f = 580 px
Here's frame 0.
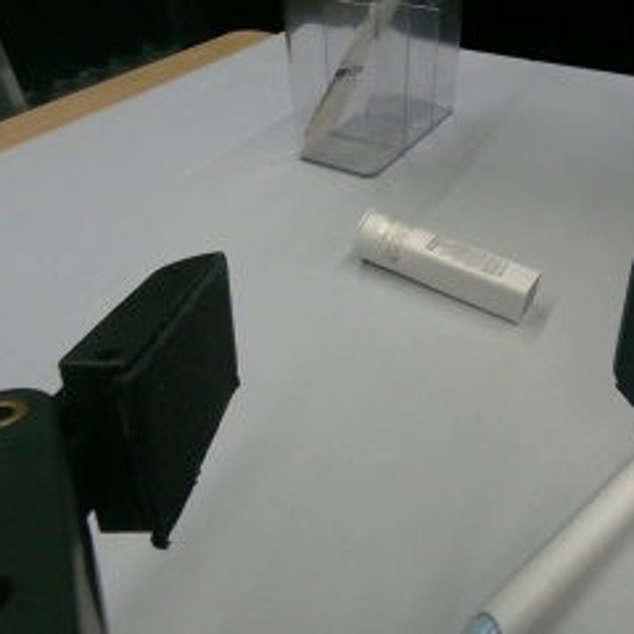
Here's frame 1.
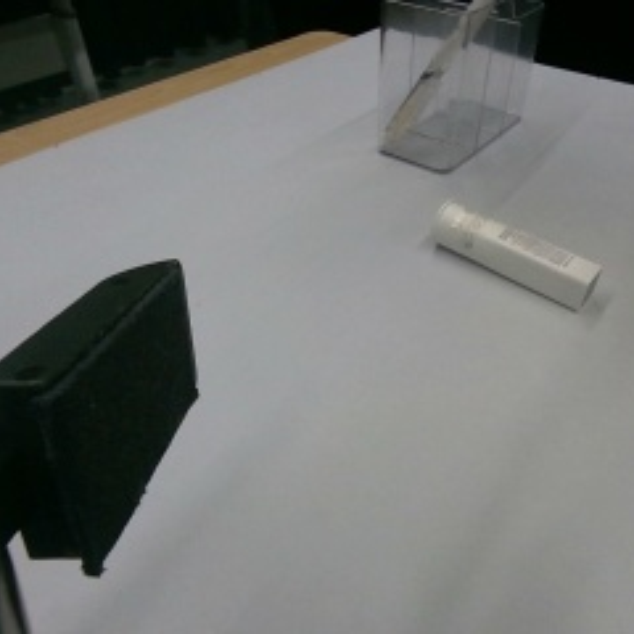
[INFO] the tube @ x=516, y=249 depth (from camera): 293 mm
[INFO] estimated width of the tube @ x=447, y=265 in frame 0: 25 mm
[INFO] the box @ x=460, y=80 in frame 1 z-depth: 363 mm
